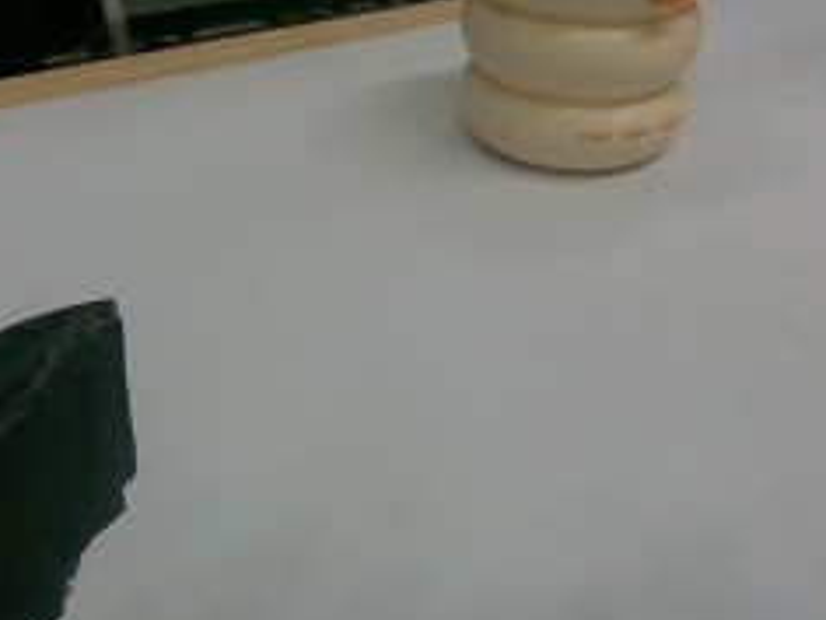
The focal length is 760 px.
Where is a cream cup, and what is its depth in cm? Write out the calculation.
Position in the image: (582, 26)
Endpoints: (465, 26), (703, 31)
Apparent size = √((703 − 465)² + (31 − 26)²) = 238 px
True size ≈ 9.6 cm
Depth = focal length × true size / apparent size = 760 × 9.6 / 238 = 30.7 cm
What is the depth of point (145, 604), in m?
0.172
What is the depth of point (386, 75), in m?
0.412
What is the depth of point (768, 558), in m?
0.183
